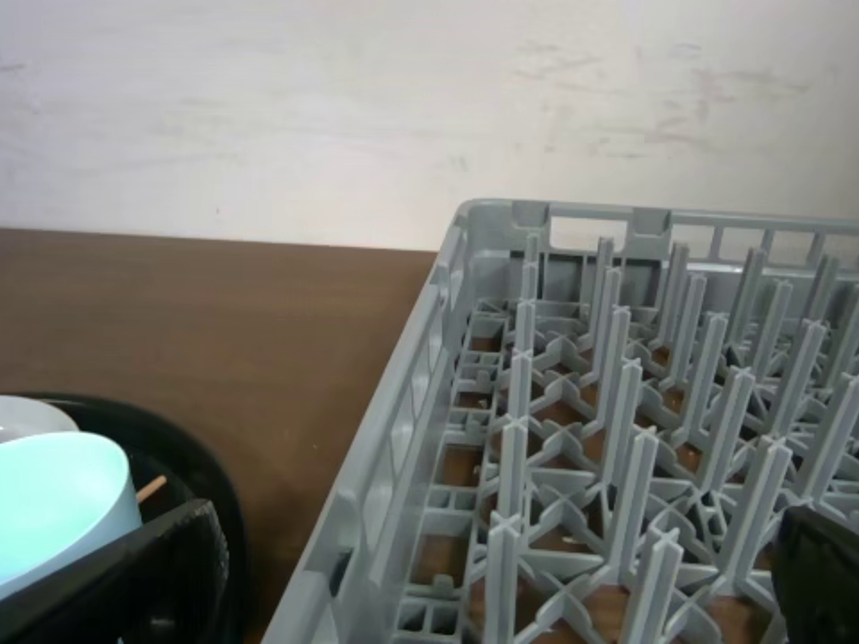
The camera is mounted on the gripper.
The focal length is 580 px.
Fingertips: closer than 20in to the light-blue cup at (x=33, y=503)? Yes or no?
yes
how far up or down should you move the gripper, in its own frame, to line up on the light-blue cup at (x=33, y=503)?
down by 3.7in
